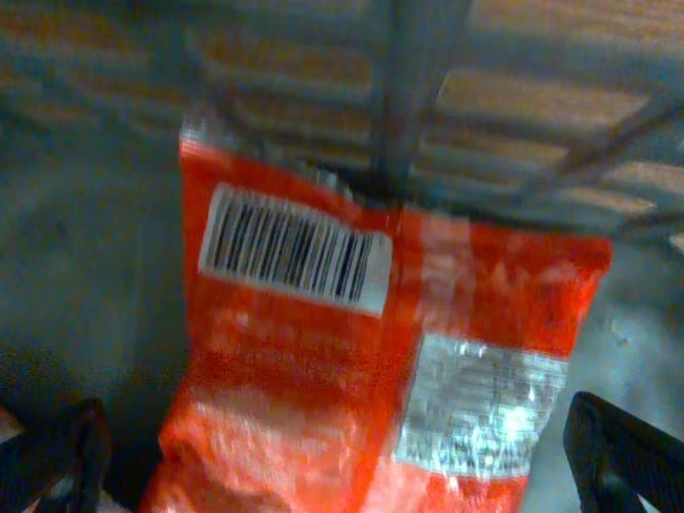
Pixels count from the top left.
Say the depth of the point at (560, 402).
5 in
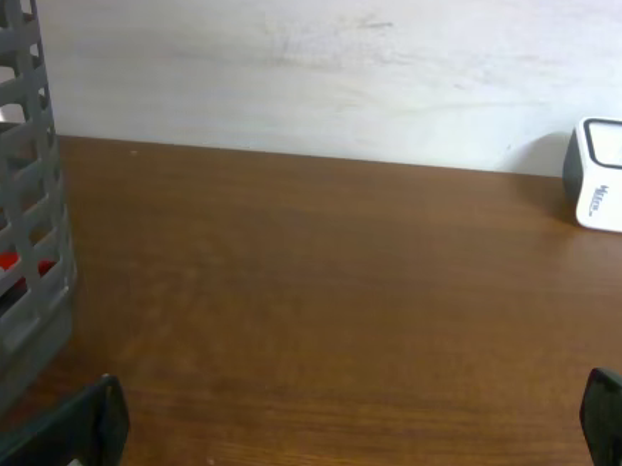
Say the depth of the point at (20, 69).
9 in
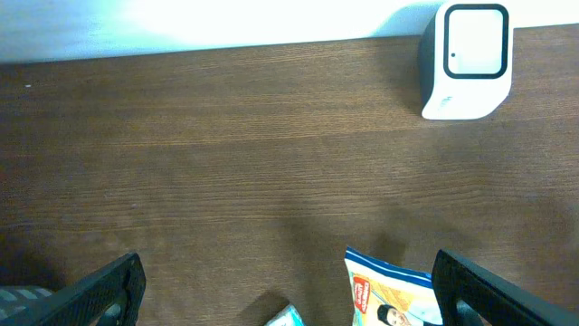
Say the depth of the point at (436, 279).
4 in
